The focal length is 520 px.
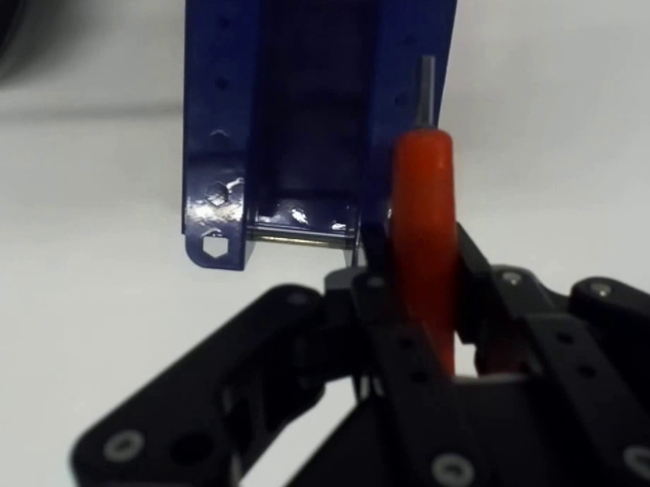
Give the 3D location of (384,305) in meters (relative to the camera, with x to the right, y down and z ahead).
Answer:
(0.013, 0.014, 0.116)

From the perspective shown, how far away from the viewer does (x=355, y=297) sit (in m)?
0.12

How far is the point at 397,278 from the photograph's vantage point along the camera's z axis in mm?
146

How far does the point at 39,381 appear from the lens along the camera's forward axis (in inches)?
12.38

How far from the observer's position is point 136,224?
0.29 metres

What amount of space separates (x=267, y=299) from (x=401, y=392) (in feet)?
0.16

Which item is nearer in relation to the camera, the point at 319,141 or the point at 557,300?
the point at 557,300

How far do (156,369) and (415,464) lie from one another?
26.8 cm

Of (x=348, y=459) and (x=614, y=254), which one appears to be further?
(x=614, y=254)

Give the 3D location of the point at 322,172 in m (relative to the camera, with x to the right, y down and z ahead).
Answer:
(-0.001, -0.035, 0.252)

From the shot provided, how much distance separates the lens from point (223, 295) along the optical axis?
294mm

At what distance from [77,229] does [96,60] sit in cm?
9.1

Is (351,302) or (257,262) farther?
(257,262)

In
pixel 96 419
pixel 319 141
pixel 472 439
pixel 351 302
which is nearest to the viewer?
pixel 472 439

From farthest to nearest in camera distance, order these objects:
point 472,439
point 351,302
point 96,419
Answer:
point 96,419, point 351,302, point 472,439

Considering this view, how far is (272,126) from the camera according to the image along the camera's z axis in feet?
0.81

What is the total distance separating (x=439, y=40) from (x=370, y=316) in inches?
5.53

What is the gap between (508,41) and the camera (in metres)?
0.25

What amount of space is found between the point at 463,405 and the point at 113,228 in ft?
0.84

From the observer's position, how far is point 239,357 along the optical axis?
0.10 m

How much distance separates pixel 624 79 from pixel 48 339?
343mm

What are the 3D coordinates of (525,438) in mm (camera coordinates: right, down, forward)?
(32, 31, 80)

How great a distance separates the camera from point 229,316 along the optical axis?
296 mm
